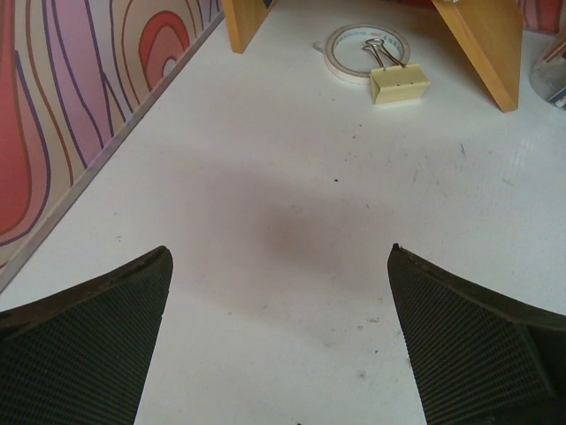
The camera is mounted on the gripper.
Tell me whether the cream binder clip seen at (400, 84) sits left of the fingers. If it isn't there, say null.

no

